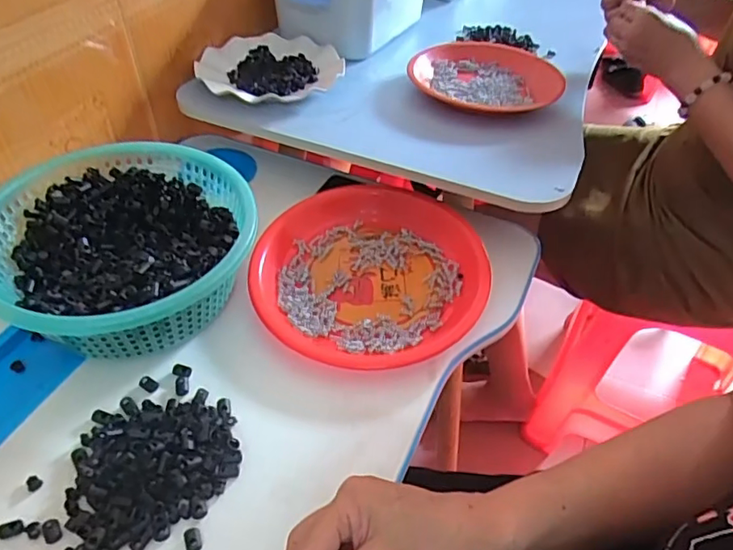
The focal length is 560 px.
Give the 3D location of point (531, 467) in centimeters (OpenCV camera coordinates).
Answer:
(33.6, 39.1, 113.9)

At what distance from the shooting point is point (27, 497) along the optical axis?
41.7cm

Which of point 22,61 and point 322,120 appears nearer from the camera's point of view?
point 22,61

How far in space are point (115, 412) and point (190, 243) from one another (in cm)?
17.5

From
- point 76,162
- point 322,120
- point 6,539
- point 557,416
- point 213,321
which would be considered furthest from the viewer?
point 557,416

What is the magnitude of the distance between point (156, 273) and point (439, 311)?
25.7 centimetres

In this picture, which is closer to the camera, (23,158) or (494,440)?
(23,158)

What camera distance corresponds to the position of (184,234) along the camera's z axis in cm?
56.8

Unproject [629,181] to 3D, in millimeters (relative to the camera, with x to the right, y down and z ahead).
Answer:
(413, -147, 878)

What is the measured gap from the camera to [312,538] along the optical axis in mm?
310

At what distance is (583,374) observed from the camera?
1.016 m

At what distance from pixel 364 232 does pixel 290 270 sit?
9.6 centimetres

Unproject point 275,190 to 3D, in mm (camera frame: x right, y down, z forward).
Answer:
(-121, -112, 742)

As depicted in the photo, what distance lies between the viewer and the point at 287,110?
69.1 centimetres

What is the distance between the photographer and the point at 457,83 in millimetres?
761

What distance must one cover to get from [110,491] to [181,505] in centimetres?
5.4

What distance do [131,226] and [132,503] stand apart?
0.293m

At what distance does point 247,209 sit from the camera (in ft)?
1.759

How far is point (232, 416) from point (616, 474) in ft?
0.946

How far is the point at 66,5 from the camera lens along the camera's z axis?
58.1 cm

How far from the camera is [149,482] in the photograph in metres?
0.407

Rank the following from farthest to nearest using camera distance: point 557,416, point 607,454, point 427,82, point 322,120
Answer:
1. point 557,416
2. point 427,82
3. point 322,120
4. point 607,454

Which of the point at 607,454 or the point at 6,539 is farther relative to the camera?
the point at 6,539
